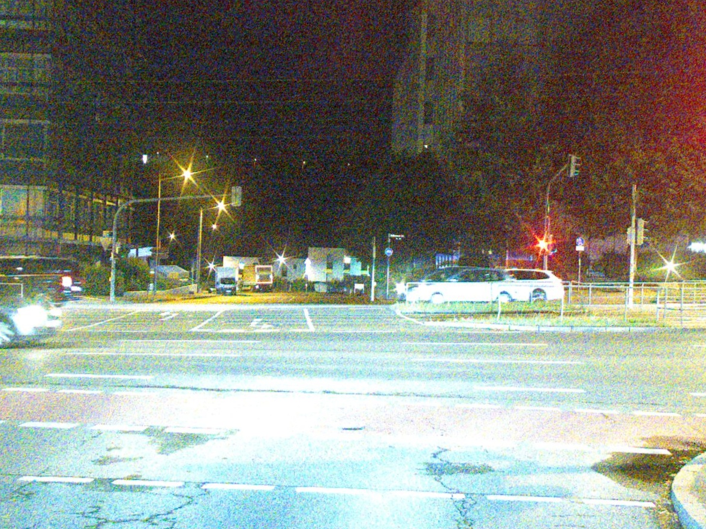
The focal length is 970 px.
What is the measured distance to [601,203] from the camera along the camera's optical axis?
54178mm

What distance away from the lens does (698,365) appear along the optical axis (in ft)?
54.2

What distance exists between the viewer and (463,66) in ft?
208

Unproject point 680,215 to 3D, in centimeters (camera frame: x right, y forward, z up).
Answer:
(1801, 5307, 257)

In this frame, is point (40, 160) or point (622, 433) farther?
point (40, 160)

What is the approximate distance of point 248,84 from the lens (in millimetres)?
27707

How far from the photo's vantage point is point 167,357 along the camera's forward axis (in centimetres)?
1681

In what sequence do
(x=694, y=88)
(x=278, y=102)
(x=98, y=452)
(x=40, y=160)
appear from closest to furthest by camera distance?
(x=98, y=452), (x=278, y=102), (x=694, y=88), (x=40, y=160)

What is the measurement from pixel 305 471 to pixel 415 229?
50.4 m

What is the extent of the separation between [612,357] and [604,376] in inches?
117

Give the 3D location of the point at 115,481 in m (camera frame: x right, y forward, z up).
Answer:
(-1.71, 6.98, -1.49)

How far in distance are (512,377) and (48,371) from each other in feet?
22.7

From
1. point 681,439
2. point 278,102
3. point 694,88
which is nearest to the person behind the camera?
point 681,439

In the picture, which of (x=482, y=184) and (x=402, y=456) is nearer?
(x=402, y=456)

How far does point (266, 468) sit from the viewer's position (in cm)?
758

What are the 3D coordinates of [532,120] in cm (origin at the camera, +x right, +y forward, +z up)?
(973, 5240, 743)

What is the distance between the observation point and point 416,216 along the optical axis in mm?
58082

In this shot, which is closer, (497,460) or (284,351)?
(497,460)

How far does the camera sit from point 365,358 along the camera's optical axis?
17.0 metres

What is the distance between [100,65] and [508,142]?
30.6 metres

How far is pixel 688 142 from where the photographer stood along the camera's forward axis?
5186cm

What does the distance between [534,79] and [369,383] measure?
138ft

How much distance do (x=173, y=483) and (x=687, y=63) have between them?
51580 mm
